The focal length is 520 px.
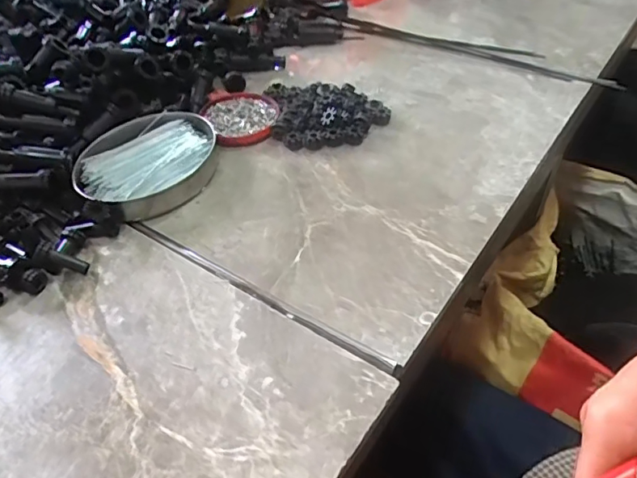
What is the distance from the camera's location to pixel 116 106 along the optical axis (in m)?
0.501

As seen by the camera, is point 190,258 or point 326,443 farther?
point 190,258

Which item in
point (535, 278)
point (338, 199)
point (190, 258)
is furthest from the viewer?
point (535, 278)

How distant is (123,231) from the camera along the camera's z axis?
0.437 m

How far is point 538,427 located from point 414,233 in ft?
0.957

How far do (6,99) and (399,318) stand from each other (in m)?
0.395

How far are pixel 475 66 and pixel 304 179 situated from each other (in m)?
0.270

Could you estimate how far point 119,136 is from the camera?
1.613 ft

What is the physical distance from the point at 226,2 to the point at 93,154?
0.286 meters

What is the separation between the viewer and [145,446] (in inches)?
11.98

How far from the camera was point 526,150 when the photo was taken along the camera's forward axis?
48.1 centimetres

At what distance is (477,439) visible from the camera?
584 millimetres

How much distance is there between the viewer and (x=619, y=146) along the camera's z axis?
0.743 metres

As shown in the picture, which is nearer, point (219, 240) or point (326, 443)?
point (326, 443)

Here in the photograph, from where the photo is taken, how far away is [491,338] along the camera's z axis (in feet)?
1.962

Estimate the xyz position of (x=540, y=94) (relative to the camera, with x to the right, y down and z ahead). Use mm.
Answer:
(231, -150, 545)

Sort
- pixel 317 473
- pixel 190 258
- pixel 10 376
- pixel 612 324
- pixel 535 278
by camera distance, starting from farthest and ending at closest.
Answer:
pixel 535 278 → pixel 612 324 → pixel 190 258 → pixel 10 376 → pixel 317 473

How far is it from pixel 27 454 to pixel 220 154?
29.2 cm

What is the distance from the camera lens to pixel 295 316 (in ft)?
1.205

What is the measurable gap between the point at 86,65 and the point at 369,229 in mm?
320

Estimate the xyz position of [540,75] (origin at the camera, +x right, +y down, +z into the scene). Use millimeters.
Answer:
(241, -178, 570)

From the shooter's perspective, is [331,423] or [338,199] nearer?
[331,423]

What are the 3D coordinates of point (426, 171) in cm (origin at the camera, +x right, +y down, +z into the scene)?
(9.9, -6.2, 47.8)
